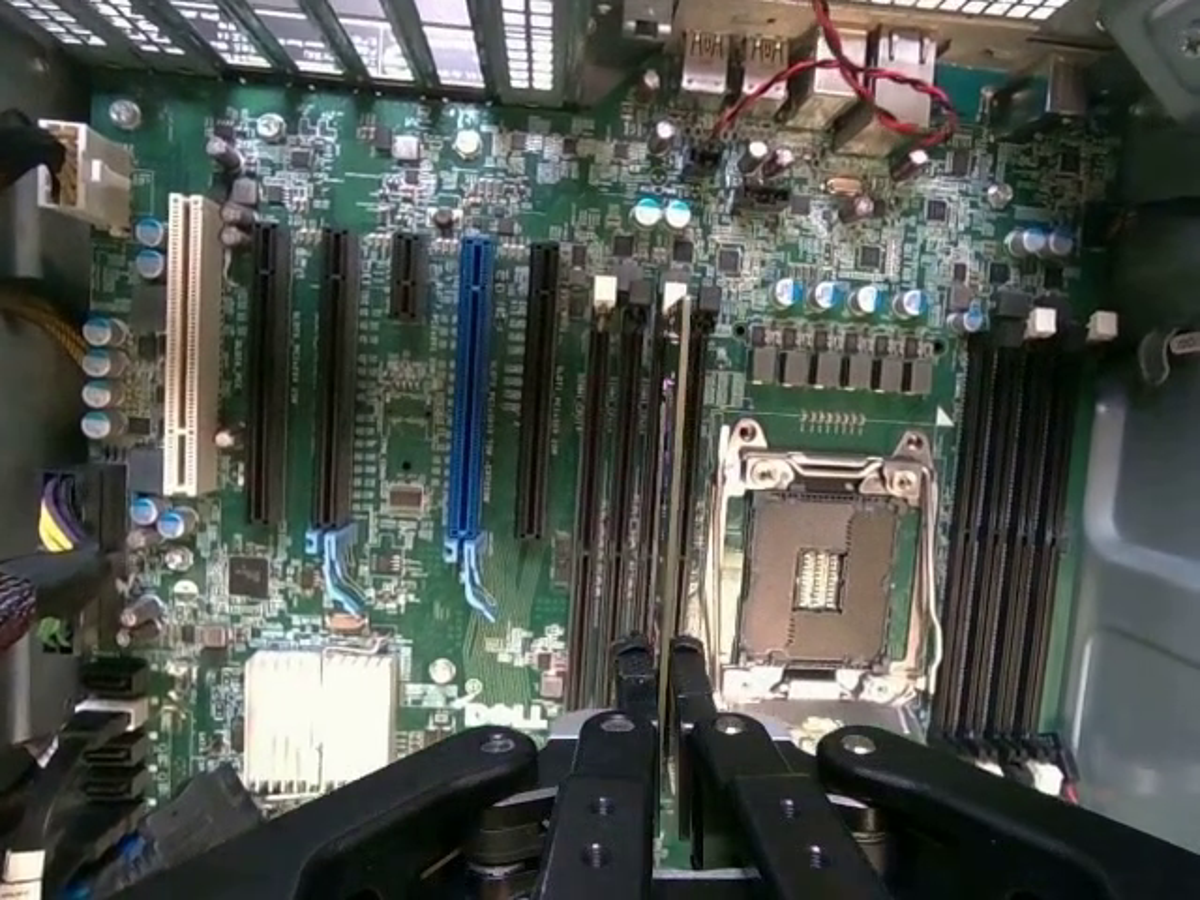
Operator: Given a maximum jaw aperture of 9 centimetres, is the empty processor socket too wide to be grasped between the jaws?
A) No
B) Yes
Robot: A
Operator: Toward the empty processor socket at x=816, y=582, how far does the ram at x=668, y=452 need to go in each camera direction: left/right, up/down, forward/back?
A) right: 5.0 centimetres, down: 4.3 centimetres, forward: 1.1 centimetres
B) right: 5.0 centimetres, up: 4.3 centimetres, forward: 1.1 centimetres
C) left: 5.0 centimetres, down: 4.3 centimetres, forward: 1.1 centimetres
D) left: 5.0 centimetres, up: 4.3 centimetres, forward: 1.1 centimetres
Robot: A
